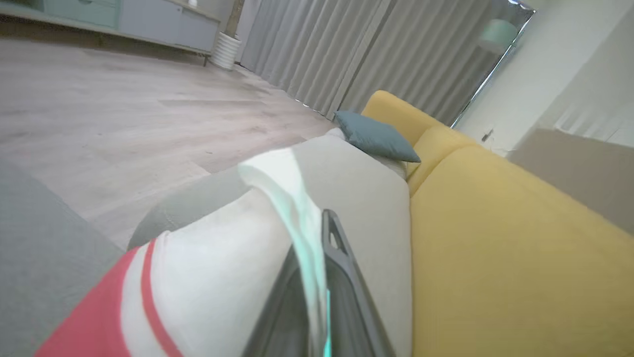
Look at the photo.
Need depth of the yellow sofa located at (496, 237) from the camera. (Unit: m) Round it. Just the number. 0.47
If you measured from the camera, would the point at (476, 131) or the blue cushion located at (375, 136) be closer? blue cushion located at (375, 136)
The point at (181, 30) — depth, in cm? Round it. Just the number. 227
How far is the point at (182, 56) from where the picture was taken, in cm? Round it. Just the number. 268
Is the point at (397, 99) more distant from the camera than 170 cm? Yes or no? yes
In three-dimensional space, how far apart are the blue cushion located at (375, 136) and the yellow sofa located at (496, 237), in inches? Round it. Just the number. 41
